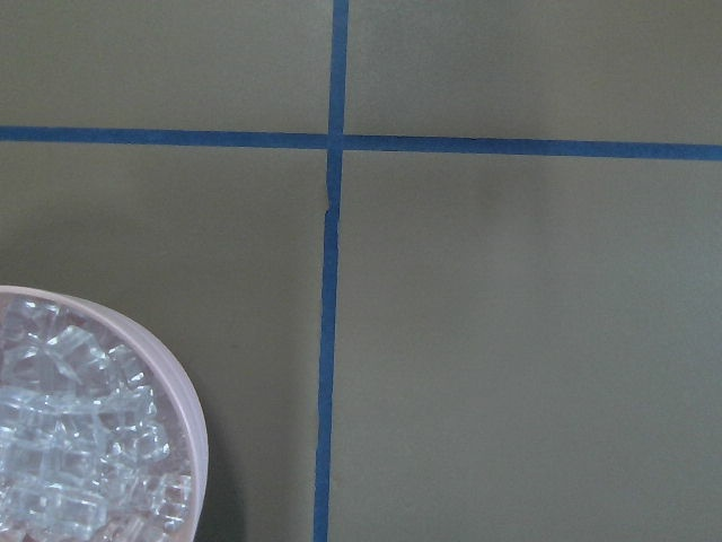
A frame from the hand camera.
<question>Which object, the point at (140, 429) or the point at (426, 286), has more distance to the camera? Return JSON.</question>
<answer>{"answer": "point at (426, 286)"}</answer>
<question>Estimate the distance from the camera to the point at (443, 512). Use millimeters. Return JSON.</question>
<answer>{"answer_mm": 354}</answer>
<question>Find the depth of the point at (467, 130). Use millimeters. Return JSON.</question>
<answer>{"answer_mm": 343}</answer>
